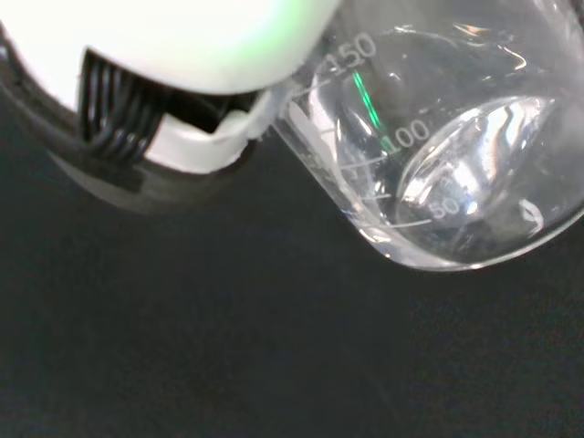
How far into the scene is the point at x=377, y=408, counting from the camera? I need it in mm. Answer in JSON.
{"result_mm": 222}
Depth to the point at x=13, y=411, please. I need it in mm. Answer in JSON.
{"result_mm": 221}
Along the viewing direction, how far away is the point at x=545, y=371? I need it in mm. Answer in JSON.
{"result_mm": 227}
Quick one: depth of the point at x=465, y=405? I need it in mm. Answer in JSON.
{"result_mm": 222}
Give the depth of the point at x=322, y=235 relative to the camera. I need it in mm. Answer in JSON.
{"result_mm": 248}
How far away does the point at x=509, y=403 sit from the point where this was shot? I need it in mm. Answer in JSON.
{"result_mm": 223}
